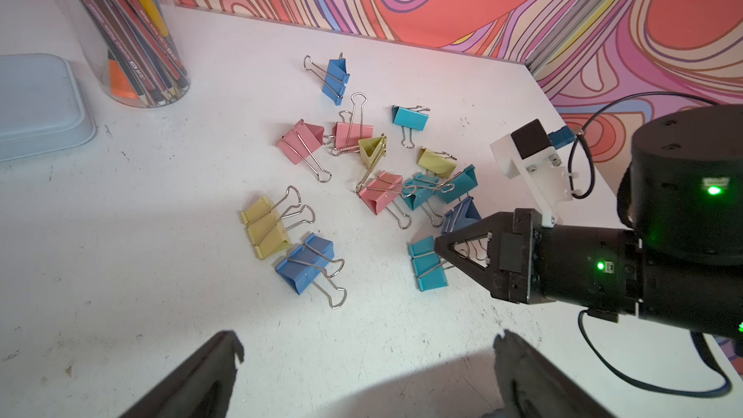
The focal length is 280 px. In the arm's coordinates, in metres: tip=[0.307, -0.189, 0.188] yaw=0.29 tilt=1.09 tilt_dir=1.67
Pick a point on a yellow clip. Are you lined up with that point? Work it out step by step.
Yellow clip: at (264, 228)
Going straight down, the gripper lands at: (292, 371)
Error right in the picture ≈ -0.043 m
Error up in the picture ≈ 0.110 m
Picture right, in the arm's axes = (cos(yaw), sin(yaw)) = (cos(0.29), sin(0.29)) = (0.958, 0.286)
Picture up, in the arm's axes = (-sin(yaw), cos(yaw)) = (-0.286, 0.958)
Move = error right × picture right + error up × picture up = -0.043 × (0.958, 0.286) + 0.110 × (-0.286, 0.958) = (-0.073, 0.093) m
Goal = tip + move = (0.307, -0.189) + (-0.073, 0.093) = (0.234, -0.096) m
Distance to move = √((-0.073)² + 0.093²) = 0.118 m
Lined up (within 0.02 m)? 0.118 ≥ 0.02, so no
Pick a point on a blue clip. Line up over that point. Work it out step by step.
Blue clip: at (306, 263)
Going straight down, the gripper lands at: (292, 371)
Error right in the picture ≈ -0.002 m
Error up in the picture ≈ 0.080 m
Picture right, in the arm's axes = (cos(yaw), sin(yaw)) = (cos(0.29), sin(0.29)) = (0.958, 0.286)
Picture up, in the arm's axes = (-sin(yaw), cos(yaw)) = (-0.286, 0.958)
Move = error right × picture right + error up × picture up = -0.002 × (0.958, 0.286) + 0.080 × (-0.286, 0.958) = (-0.025, 0.076) m
Goal = tip + move = (0.307, -0.189) + (-0.025, 0.076) = (0.282, -0.113) m
Distance to move = √((-0.025)² + 0.076²) = 0.080 m
Lined up to begin with (within 0.02 m)? 0.080 ≥ 0.02, so no
